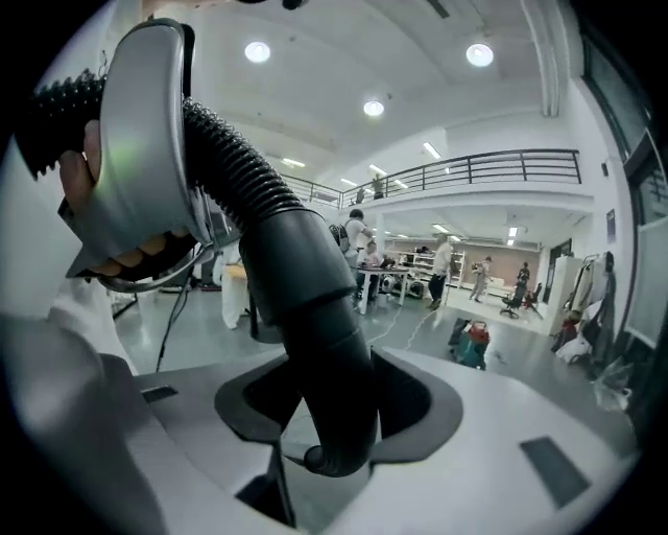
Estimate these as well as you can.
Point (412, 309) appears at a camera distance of 2.86 meters.
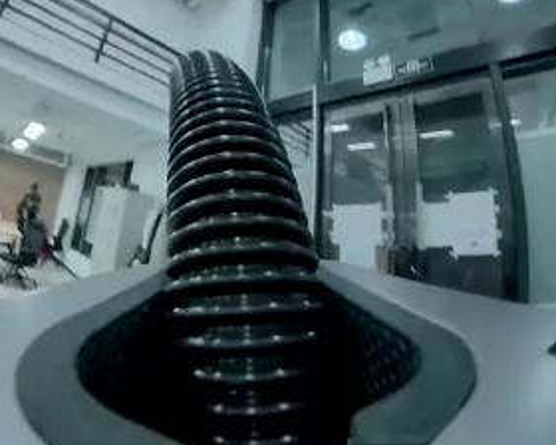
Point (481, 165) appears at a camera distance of 2.08 meters.
